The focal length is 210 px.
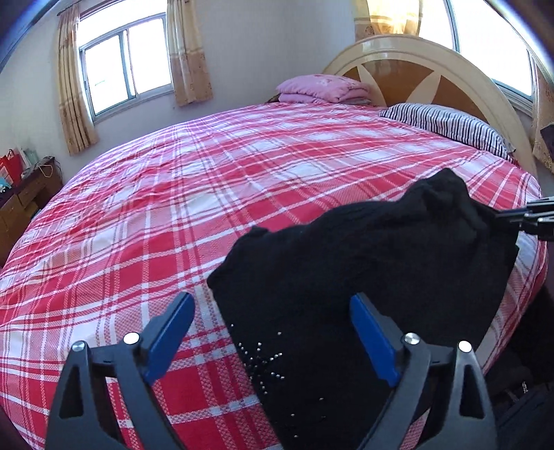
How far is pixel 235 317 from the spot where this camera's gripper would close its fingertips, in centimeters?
3.0

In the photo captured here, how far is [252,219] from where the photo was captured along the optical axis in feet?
0.750

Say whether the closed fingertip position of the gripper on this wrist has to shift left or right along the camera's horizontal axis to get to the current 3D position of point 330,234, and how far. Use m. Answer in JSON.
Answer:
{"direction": "right", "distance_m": 0.042}

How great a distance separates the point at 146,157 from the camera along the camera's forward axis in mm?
522

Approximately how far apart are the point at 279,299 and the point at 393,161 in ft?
1.089

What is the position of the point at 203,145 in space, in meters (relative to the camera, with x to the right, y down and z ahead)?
(-0.178, -0.239, 0.503)

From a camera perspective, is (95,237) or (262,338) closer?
(262,338)

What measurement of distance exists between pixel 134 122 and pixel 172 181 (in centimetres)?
190.0

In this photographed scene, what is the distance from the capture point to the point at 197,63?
1.362 meters

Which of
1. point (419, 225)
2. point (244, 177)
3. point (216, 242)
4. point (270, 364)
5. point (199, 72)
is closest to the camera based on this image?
point (270, 364)

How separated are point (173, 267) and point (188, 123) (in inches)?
43.51

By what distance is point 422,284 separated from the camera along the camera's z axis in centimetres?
11.2

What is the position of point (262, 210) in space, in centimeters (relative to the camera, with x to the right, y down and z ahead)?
(-0.9, -2.9, 23.9)

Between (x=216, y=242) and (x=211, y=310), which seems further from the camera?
(x=216, y=242)

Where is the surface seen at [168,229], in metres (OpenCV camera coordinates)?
(-0.121, -0.008, 0.229)

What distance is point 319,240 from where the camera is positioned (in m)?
0.144

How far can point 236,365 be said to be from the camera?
0.120 meters

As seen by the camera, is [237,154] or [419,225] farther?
[237,154]

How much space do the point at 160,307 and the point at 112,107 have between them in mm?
2252

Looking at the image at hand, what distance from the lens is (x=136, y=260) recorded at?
0.191 meters

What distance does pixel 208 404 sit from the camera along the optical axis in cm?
9.8

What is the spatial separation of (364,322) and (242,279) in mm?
87

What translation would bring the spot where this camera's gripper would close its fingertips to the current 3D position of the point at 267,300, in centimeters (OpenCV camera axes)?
(-0.2, 0.6, -0.1)

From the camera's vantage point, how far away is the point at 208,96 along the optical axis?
160.6 cm

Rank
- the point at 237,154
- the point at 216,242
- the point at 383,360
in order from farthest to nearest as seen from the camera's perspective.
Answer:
the point at 237,154
the point at 216,242
the point at 383,360

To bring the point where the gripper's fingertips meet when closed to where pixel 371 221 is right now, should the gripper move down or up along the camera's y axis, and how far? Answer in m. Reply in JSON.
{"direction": "up", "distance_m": 0.046}

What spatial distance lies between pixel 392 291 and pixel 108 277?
0.840ft
